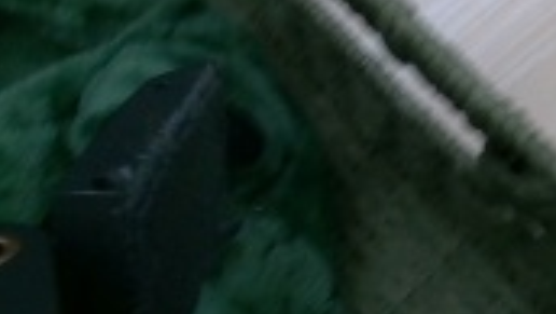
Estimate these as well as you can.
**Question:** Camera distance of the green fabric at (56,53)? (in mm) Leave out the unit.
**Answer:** 256

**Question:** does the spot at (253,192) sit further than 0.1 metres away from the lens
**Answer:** Yes

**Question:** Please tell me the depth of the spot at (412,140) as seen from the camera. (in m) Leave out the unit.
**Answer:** 0.214

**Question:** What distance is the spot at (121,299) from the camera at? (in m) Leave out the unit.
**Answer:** 0.075

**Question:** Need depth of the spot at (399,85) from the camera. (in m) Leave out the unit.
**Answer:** 0.197

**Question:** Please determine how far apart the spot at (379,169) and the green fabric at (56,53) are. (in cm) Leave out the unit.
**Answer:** 12.2

